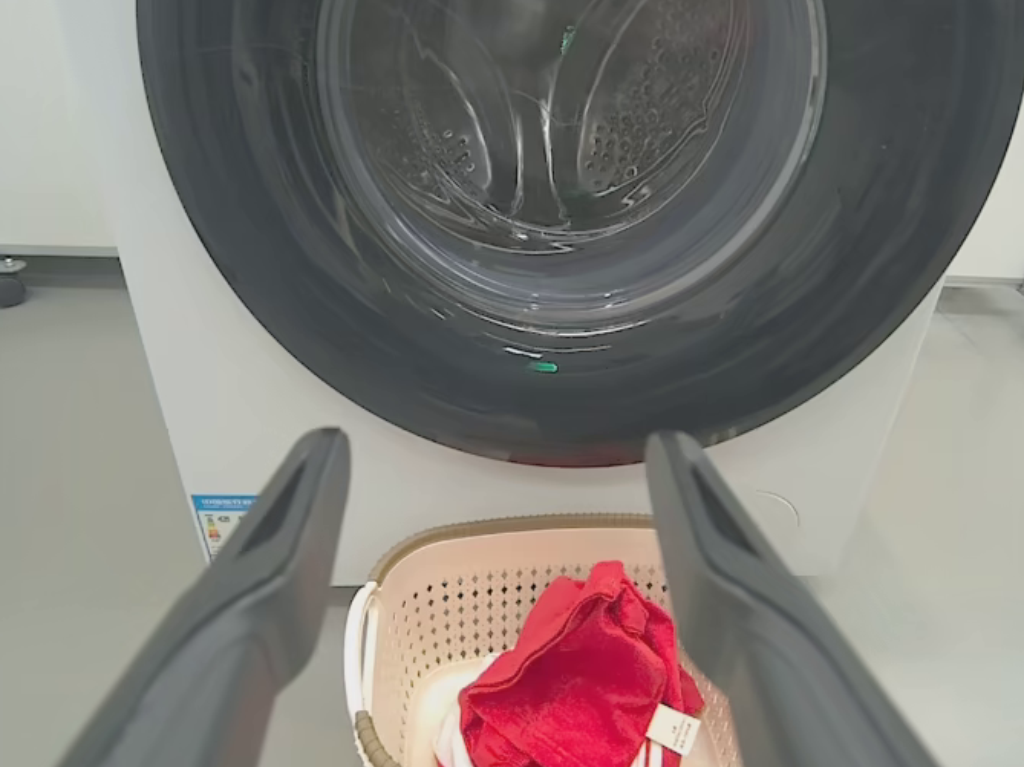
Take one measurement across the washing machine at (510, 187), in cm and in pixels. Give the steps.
Physical size ~ 51.7 cm
Endpoints: (104, 187), (989, 187)
Apparent size = 989 - 104 = 885 px
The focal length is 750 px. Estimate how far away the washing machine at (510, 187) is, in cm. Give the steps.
Distance from the camera = focal length * physical size / apparent size = 750 * 51.7 / 885 = 43.8 cm
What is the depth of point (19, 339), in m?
1.082
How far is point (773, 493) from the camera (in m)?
0.634
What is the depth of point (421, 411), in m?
0.520
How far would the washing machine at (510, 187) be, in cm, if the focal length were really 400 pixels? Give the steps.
Distance from the camera = focal length * physical size / apparent size = 400 * 51.7 / 885 = 23.4 cm
